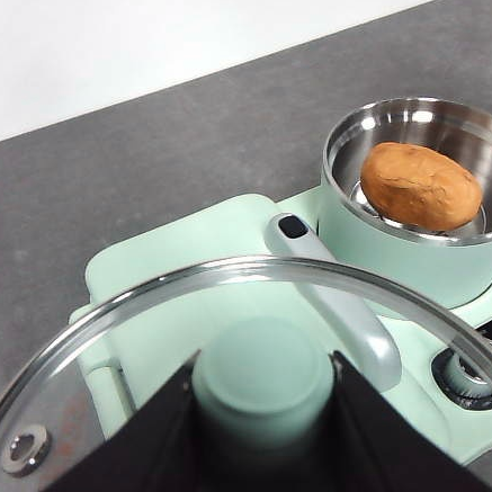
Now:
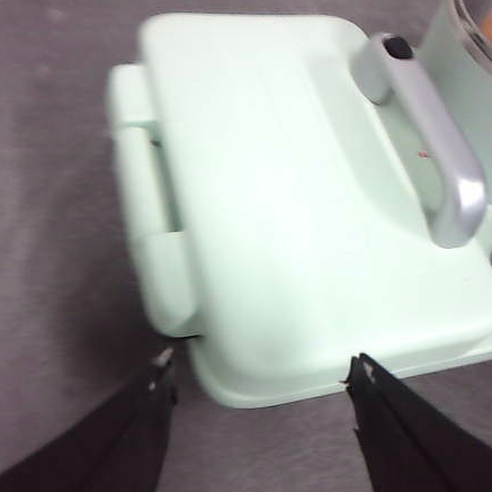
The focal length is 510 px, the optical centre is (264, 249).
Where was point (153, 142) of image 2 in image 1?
[118, 371]
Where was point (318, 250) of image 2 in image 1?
hidden
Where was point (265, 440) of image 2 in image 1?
out of view
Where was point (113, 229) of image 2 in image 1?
hidden
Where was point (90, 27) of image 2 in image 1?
[49, 255]
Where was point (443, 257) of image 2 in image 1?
hidden
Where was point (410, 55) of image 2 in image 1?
[304, 231]
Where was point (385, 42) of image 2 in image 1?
[281, 224]
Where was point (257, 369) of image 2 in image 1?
out of view
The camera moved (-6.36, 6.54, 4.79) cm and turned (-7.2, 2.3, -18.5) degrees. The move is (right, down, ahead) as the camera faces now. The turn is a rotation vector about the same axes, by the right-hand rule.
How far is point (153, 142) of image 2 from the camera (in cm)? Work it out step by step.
Match in image 1: (118, 371)
Lens distortion: small
Corrected for the turn = (118, 371) rotated by (7.2, -2.3, 18.5) degrees = (77, 252)
Parallax in y = 252 − 142 = 110 px
Pixels from centre = 252 − 249 = 3 px
Depth = (focal length × move down − pixels from centre × move ahead) / parallax = (510 × 6.54 − 3 × 4.79) / 110 = (3335.4 − 14.37) / 110 = 3321.03 / 110 = 30.2 cm
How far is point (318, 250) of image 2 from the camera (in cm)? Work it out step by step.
Match in image 1: hidden, so can't triangulate
Depth by eye ≈ 26.6 cm
